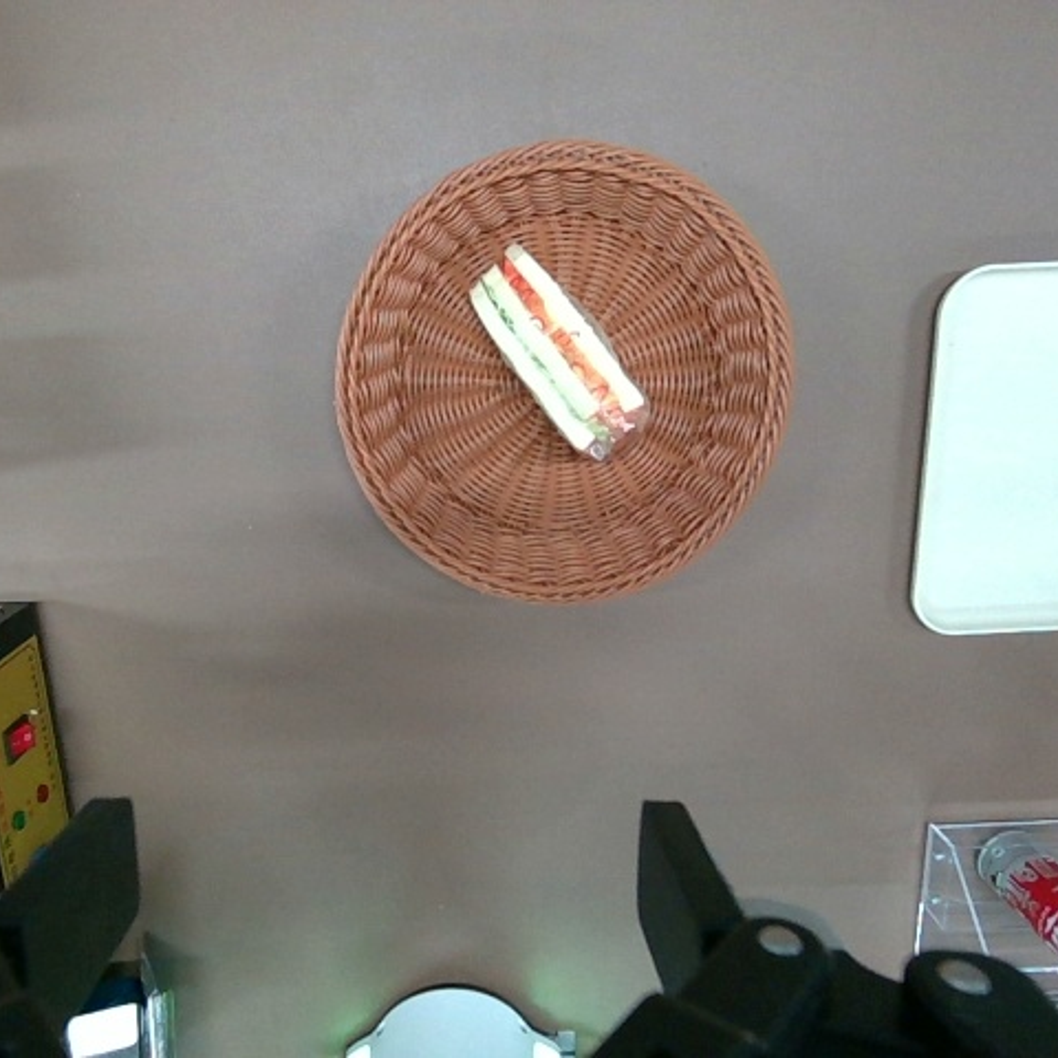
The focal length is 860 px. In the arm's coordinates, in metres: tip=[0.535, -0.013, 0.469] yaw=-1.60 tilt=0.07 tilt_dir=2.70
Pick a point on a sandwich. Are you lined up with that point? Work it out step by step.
Sandwich: at (558, 353)
Spot straight below the gripper: (453, 470)
Gap right in the image ≈ 0.065 m
Gap up in the image ≈ 0.082 m
Image right, in the arm's axes = (cos(yaw), sin(yaw)) = (cos(-1.60), sin(-1.60)) = (-0.029, -1.000)
Image up, in the arm's axes = (-sin(yaw), cos(yaw)) = (1.000, -0.029)
Move = gap right × image right + gap up × image up = 0.065 × (-0.029, -1.000) + 0.082 × (1.000, -0.029) = (0.080, -0.067) m
Goal = tip + move = (0.535, -0.013) + (0.080, -0.067) = (0.615, -0.080) m
Distance to move = √(0.080² + (-0.067)²) = 0.104 m
Lined up (within 0.02 m)? 0.104 ≥ 0.02, so no
